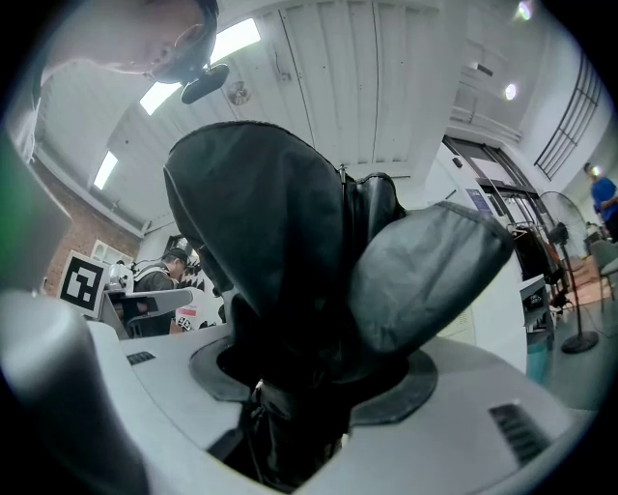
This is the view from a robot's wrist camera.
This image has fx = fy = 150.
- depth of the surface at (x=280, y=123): 1.30 metres
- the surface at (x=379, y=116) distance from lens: 1.18 metres
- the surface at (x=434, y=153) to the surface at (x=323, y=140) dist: 1.33 metres
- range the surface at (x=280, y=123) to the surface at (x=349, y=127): 0.76 metres
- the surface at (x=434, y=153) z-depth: 1.23 metres
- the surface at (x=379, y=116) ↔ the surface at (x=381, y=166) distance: 0.66 metres
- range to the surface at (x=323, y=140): 1.50 metres
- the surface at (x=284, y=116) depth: 1.23 metres
